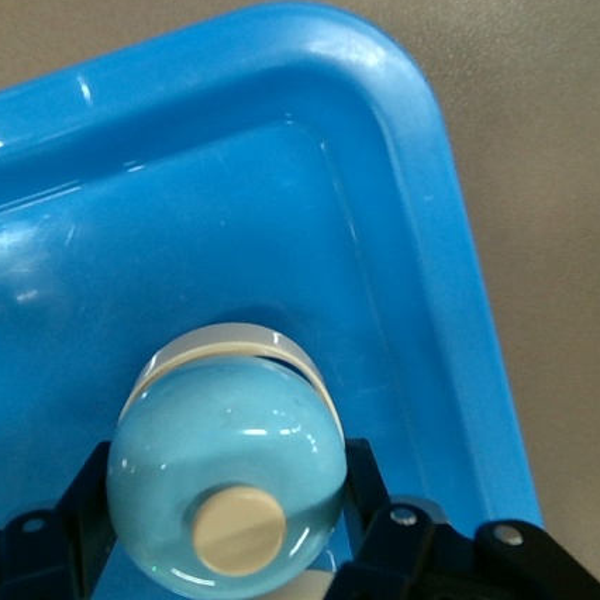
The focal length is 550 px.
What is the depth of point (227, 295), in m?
0.160
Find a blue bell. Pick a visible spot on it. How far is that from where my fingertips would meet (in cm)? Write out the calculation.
Where the fingertips would meet: pixel (232, 462), depth ≈ 16.4 cm
Blue bell: pixel (226, 466), depth ≈ 11.5 cm
Forward = object depth - fingertip depth = 11.5 - 16.4 = -4.9 cm
Right of the fingertips ≈ 0.2 cm
Down from the fingertips ≈ -1.7 cm
Total distance = √(forward² + right² + down²) = √((-4.9)² + 0.2² + (-1.7)²) = 5.2 cm
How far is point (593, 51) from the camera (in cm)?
15.1
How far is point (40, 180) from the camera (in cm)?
14.3
